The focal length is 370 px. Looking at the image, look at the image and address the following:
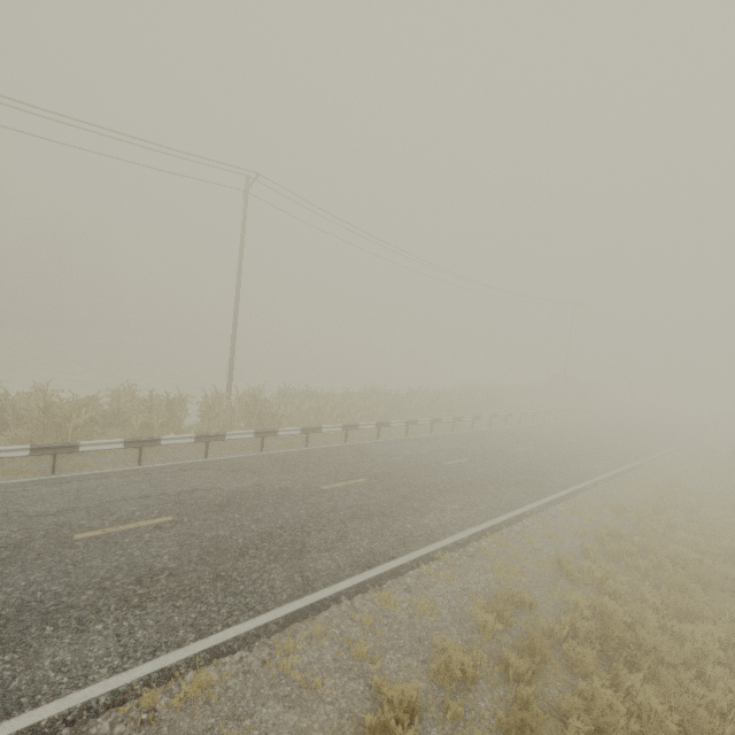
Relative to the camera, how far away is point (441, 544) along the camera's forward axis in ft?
29.9

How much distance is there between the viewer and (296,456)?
1369cm

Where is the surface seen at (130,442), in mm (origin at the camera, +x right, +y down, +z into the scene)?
(-7139, 2264, 11062)

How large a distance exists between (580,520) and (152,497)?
12.8 metres

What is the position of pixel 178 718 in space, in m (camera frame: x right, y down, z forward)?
(-2.36, 4.38, 4.59)

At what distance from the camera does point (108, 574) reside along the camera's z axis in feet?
21.2

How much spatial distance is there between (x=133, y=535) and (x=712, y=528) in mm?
16280

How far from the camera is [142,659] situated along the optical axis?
5102 mm

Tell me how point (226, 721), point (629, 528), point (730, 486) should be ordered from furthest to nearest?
point (730, 486)
point (629, 528)
point (226, 721)

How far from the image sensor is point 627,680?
5.77 metres

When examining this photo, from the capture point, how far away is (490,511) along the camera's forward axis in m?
11.3

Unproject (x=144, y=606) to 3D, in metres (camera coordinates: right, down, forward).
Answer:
(-3.60, 3.86, 5.93)

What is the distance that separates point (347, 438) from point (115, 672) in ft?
39.6

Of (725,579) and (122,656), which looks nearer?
(122,656)

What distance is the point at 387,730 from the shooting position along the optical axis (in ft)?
15.4

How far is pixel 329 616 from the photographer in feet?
21.4

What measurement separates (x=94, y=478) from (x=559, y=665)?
11.5 metres

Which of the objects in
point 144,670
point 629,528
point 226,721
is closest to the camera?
point 226,721

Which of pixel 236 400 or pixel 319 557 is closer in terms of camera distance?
pixel 319 557

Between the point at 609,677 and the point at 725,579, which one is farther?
the point at 725,579

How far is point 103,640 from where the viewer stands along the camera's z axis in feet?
17.3
